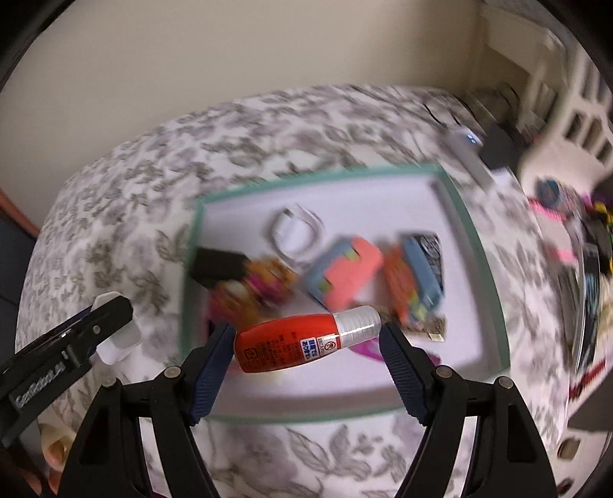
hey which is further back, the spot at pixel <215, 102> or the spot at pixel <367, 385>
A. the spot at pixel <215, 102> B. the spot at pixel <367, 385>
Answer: A
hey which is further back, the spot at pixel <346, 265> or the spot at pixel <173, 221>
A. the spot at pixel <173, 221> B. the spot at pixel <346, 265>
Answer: A
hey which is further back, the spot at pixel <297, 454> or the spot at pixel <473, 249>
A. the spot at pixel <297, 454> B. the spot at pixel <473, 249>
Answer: B
